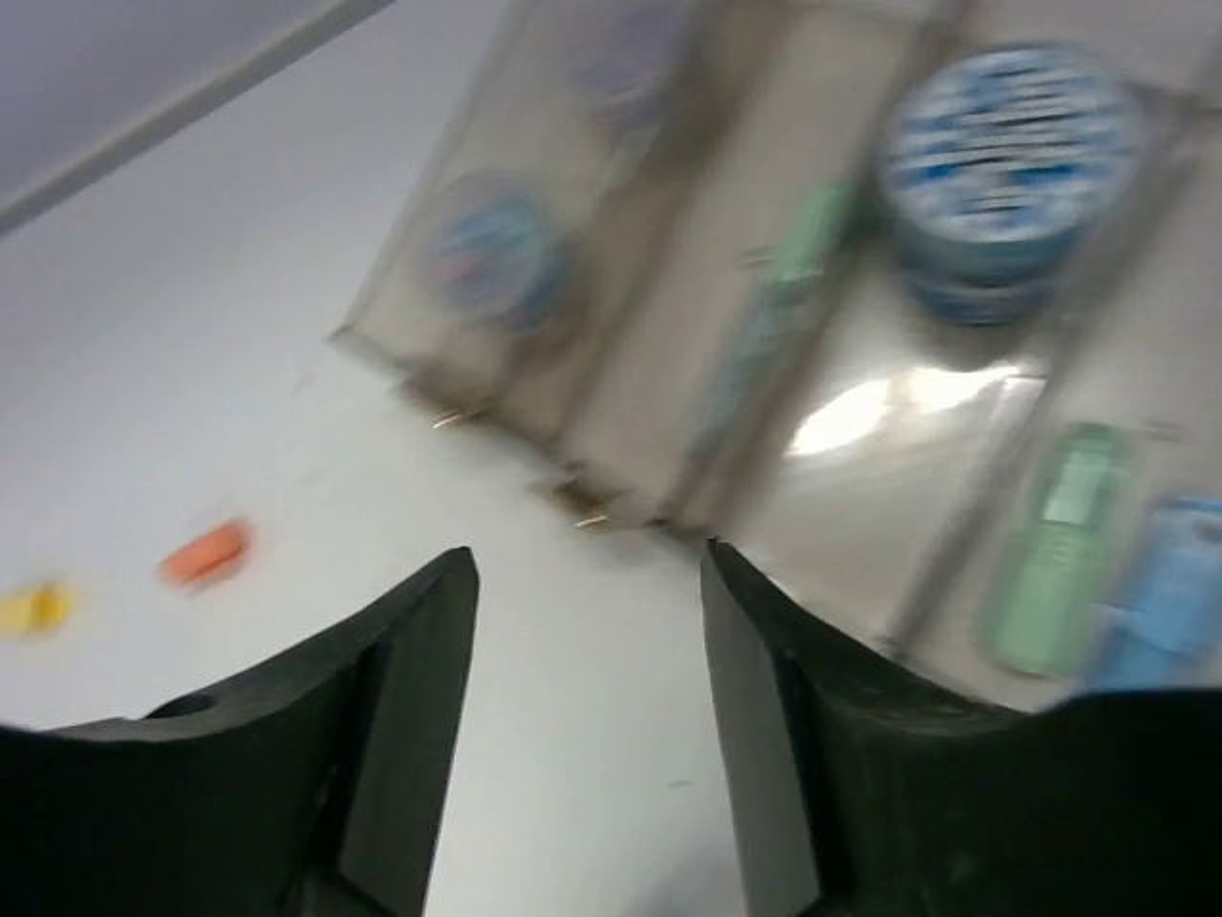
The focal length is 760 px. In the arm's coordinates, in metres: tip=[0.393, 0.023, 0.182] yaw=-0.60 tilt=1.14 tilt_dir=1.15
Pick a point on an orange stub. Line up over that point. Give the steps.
Orange stub: pixel (214, 553)
Spot straight below the gripper: (754, 597)
Error right in the image: about -0.262 m
Error up in the image: about 0.029 m
Image right, in the arm's axes = (cos(yaw), sin(yaw)) = (cos(-0.60), sin(-0.60)) = (0.825, -0.565)
Image up, in the arm's axes = (-sin(yaw), cos(yaw)) = (0.565, 0.825)
Move = error right * image right + error up * image up = -0.262 * (0.825, -0.565) + 0.029 * (0.565, 0.825) = (-0.200, 0.172) m
New position = tip + move = (0.393, 0.023) + (-0.200, 0.172) = (0.193, 0.195) m
Length of the move = sqrt((-0.200)^2 + 0.172^2) = 0.264 m
Lined up before moving (within 0.02 m)? 0.264 >= 0.02, so no
